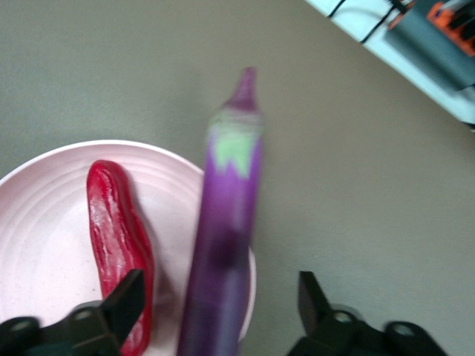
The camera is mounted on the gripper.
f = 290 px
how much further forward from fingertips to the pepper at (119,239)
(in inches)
0.9 inches forward.
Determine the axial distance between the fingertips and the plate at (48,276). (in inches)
About 1.5 inches.
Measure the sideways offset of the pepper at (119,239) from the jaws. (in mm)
Something like 67 millimetres left.
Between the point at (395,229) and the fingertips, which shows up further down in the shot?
The fingertips are further down in the shot.
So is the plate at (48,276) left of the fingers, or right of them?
Should be left.
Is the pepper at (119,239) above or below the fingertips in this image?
In the image, the pepper at (119,239) is above the fingertips.
